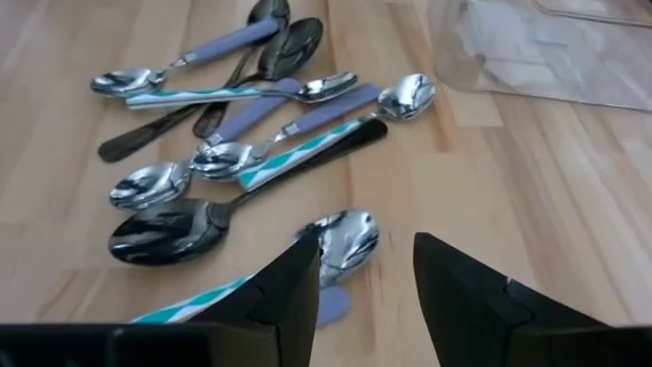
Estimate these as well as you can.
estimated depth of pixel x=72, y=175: 10 in
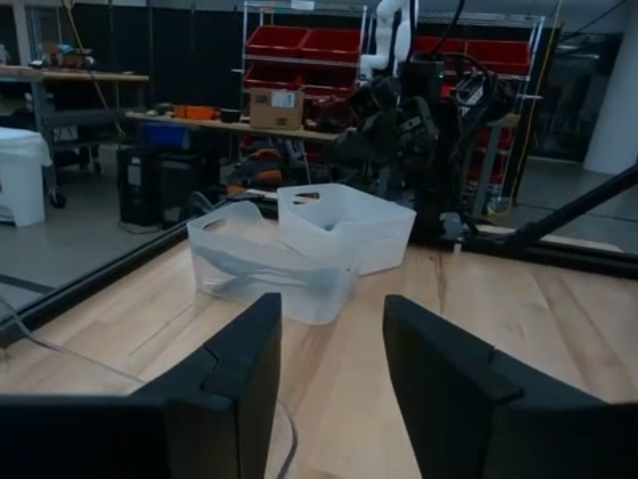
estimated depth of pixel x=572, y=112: 163 in
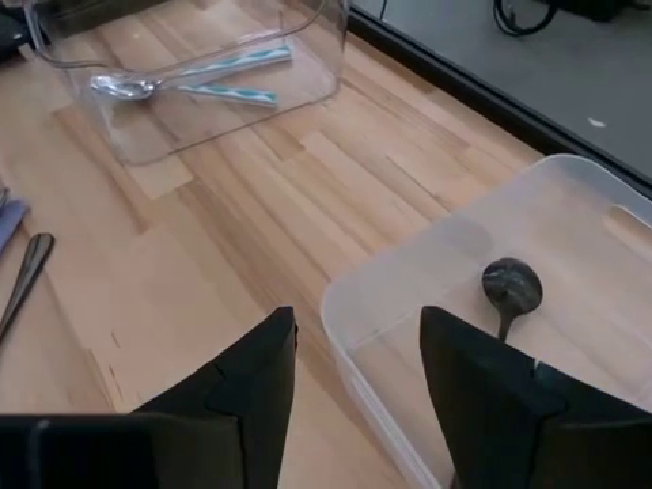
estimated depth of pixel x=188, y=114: 17 in
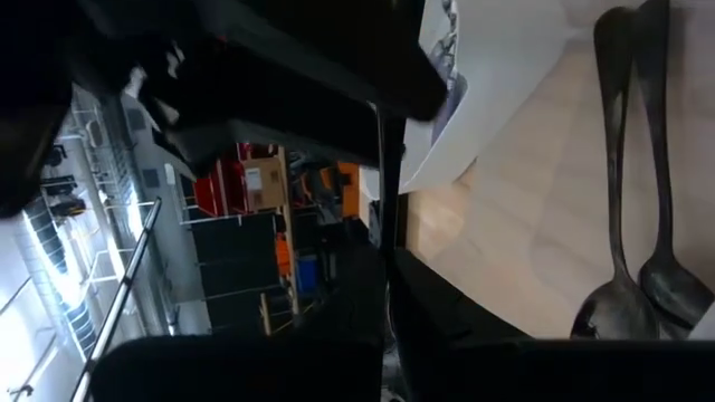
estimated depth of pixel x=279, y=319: 141 in
